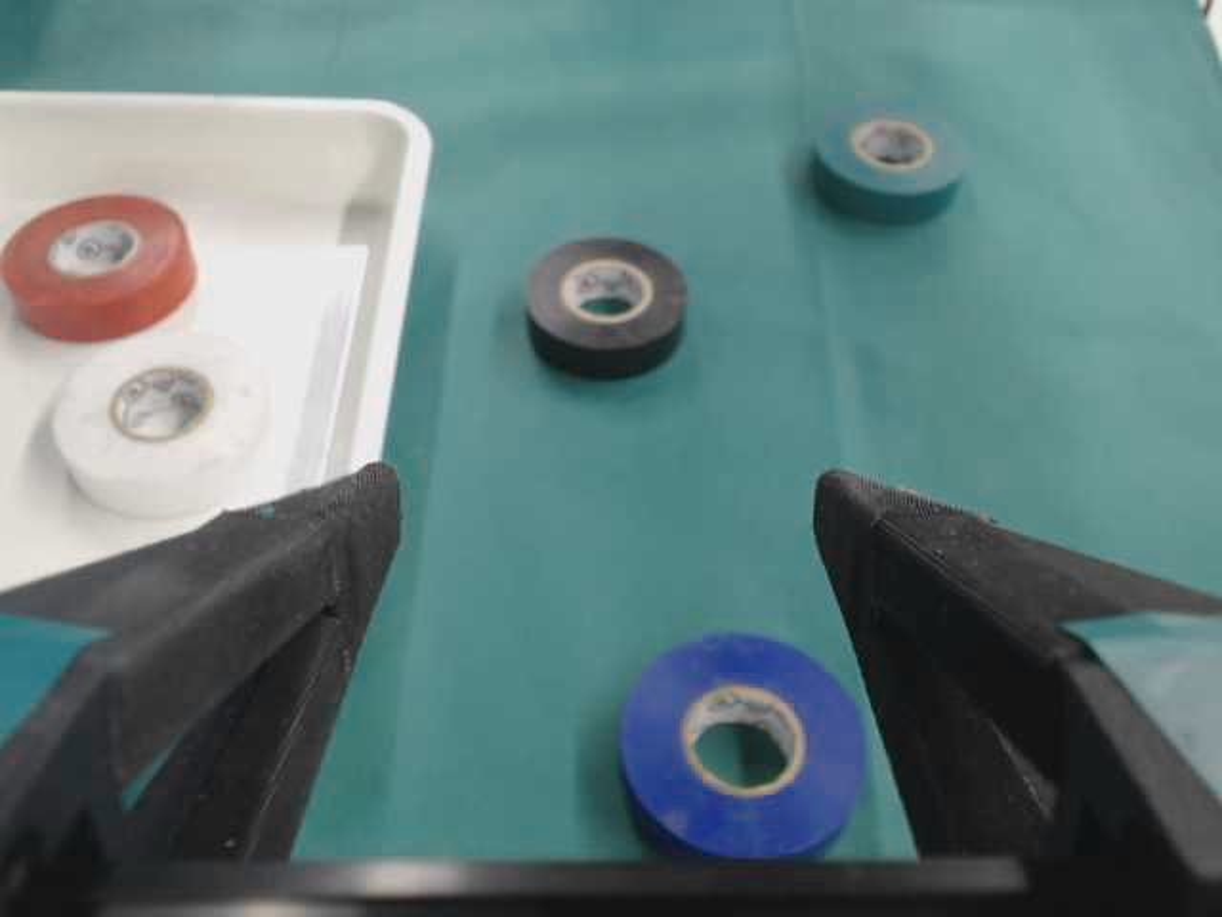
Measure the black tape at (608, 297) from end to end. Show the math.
Real size ≈ 6.3 cm
Edge pixels: (529, 308), (684, 308)
Size in the image = 684 - 529 = 155 px
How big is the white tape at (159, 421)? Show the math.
Real size ≈ 7.5 cm
Edge pixels: (54, 425), (266, 425)
Size in the image = 266 - 54 = 212 px
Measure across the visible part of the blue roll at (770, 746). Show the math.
Real size ≈ 7.4 cm
Edge pixels: (621, 746), (863, 746)
Size in the image = 863 - 621 = 242 px
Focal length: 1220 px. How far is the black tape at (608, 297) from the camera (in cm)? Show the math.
Depth = focal length · real size / size in the image = 1220 · 6.3 / 155 = 49.6 cm
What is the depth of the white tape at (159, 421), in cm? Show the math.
Depth = focal length · real size / size in the image = 1220 · 7.5 / 212 = 43.2 cm
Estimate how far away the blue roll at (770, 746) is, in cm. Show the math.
Depth = focal length · real size / size in the image = 1220 · 7.4 / 242 = 37.3 cm
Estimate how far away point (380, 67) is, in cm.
62.9
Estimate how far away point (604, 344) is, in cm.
47.8
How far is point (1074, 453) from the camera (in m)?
0.471
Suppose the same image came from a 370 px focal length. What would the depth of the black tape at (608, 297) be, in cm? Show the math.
Depth = focal length · real size / size in the image = 370 · 6.3 / 155 = 15.0 cm
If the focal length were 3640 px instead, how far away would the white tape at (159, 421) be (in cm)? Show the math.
Depth = focal length · real size / size in the image = 3640 · 7.5 / 212 = 128.8 cm
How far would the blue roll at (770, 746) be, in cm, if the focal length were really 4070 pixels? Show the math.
Depth = focal length · real size / size in the image = 4070 · 7.4 / 242 = 124.5 cm
